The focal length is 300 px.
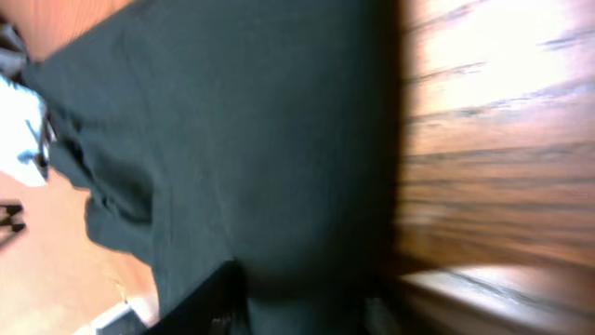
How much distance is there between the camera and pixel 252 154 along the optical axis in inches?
3.54

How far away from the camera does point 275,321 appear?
89 mm

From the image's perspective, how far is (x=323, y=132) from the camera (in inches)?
2.87

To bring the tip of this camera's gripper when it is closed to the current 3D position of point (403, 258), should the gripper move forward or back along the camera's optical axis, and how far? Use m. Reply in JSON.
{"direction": "back", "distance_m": 0.017}

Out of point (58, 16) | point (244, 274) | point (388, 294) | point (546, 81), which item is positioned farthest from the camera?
point (58, 16)

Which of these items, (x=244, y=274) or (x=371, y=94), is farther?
(x=244, y=274)

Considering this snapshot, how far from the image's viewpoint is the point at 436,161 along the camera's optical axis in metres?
0.062

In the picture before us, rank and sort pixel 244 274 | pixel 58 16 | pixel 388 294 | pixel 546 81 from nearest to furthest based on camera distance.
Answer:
pixel 546 81, pixel 388 294, pixel 244 274, pixel 58 16

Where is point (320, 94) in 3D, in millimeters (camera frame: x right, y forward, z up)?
(6, 70, 17)

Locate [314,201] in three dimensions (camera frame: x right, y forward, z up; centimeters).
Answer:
(0.5, 7.9, -0.9)

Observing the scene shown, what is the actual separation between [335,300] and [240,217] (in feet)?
0.123

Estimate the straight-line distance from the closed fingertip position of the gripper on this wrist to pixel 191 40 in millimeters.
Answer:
84

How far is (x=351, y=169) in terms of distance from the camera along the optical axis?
0.072m

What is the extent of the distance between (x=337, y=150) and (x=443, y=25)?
0.033m

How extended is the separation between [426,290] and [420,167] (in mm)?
34

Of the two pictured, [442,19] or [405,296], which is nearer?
[442,19]

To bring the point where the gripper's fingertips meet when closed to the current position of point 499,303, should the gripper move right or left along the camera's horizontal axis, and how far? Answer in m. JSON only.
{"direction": "right", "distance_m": 0.044}

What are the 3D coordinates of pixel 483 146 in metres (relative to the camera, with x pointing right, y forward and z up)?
(0.035, 0.055, 0.004)

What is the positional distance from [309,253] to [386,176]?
3.0 cm

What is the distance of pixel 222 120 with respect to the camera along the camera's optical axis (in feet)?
0.319

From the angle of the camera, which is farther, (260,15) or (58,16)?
(58,16)

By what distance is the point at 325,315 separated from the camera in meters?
0.086

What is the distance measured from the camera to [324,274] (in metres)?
0.083

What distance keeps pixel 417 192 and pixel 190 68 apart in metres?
0.084

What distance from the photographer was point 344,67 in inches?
2.57

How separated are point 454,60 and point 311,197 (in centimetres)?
4.4

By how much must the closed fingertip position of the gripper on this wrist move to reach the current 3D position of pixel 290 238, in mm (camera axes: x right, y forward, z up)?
(-1, -11, 15)
